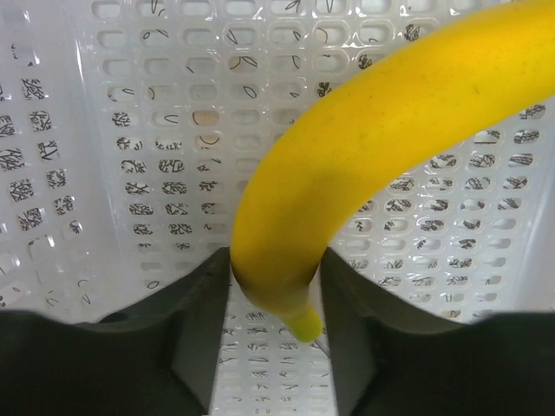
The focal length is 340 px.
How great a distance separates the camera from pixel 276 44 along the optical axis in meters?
0.125

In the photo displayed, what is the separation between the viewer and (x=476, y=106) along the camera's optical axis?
0.099m

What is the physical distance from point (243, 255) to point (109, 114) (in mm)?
78

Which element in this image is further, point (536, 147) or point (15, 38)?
point (536, 147)

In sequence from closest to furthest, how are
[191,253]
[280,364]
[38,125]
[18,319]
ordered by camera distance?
[18,319] < [38,125] < [191,253] < [280,364]

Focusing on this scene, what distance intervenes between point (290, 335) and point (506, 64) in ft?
0.470

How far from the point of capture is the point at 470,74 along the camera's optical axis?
95 millimetres

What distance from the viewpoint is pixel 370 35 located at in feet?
0.404

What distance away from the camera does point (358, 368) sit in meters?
0.078

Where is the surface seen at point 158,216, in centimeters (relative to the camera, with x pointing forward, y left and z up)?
(15.1, 5.3, -0.2)

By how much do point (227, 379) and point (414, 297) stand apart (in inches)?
4.26

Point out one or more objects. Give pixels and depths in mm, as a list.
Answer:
- white perforated basket (130, 156): 142 mm
- yellow banana (364, 147): 105 mm

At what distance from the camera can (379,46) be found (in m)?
0.124

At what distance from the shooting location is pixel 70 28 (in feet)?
0.412

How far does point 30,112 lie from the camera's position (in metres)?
0.114

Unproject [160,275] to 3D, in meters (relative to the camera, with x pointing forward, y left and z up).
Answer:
(0.162, 0.056, -0.030)

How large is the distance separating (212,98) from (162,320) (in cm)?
9.0

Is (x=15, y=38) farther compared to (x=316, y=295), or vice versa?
(x=316, y=295)
